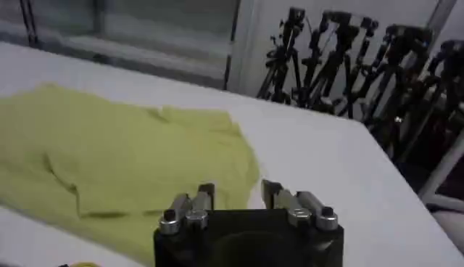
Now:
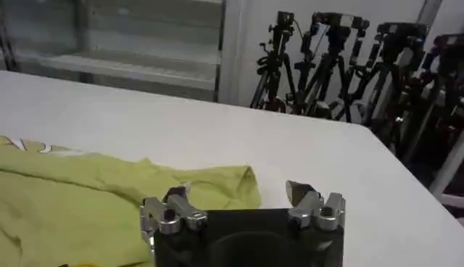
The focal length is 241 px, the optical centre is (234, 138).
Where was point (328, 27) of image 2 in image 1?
[337, 25]
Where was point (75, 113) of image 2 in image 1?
[100, 91]
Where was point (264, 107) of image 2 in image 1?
[270, 98]
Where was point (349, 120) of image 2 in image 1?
[350, 117]
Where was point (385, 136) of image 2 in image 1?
[384, 135]
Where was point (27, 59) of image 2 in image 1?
[47, 37]
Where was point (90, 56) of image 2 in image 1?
[106, 39]
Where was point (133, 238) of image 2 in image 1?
[156, 191]
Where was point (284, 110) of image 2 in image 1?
[289, 102]
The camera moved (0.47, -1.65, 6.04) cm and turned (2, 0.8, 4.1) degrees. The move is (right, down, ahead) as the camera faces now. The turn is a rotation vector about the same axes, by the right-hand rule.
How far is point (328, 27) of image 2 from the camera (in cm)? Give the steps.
Match in image 1: (337, 25)
Lens distortion: small
With the camera's turn undone = (337, 25) rotated by (-2, -0.8, -4.1) degrees = (324, 29)
Shift in x = 324 - 328 = -4 px, too small to triangulate
Depth: about 113.7 cm
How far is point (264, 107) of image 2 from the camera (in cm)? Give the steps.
Match in image 1: (270, 98)
Lens distortion: small
With the camera's turn undone = (270, 98) rotated by (-2, -0.8, -4.1) degrees = (264, 104)
Shift in y = 104 - 107 = -3 px, too small to triangulate
Depth: about 116.9 cm
